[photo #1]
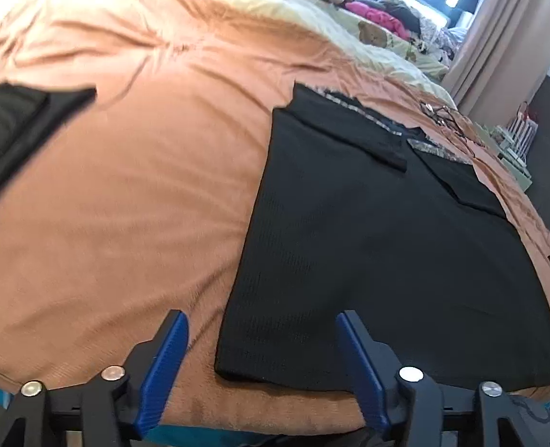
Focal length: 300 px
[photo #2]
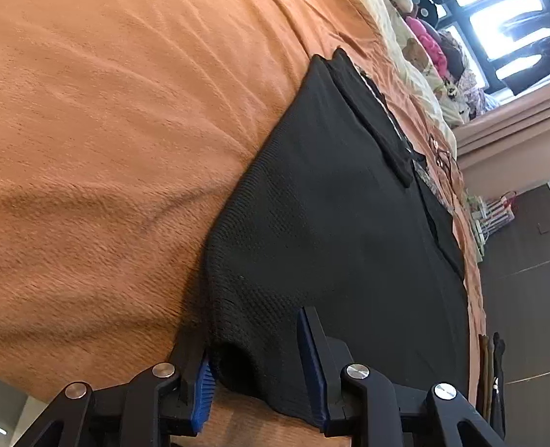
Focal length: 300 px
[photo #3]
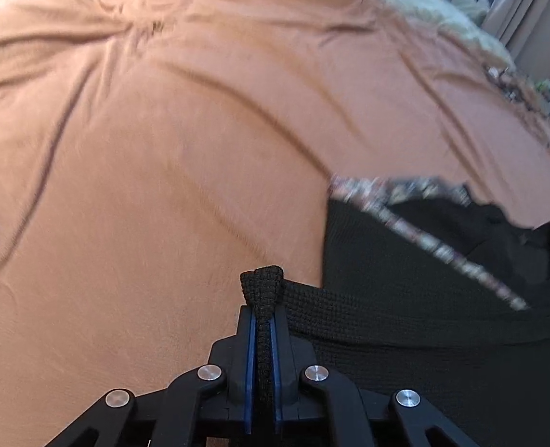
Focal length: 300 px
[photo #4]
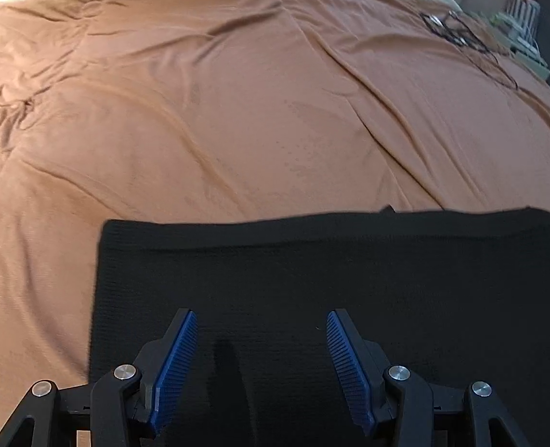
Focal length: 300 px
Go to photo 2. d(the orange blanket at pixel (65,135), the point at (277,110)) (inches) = 6.6
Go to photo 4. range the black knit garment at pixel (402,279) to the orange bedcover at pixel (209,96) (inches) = 9.5
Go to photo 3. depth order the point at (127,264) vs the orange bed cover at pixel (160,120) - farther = orange bed cover at pixel (160,120)
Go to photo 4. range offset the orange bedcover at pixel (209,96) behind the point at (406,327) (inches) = 4.4
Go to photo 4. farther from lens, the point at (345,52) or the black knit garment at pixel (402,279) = point at (345,52)
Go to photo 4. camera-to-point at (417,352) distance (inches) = 6.1
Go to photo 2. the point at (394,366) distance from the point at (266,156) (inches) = 7.3
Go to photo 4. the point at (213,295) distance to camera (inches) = 6.5
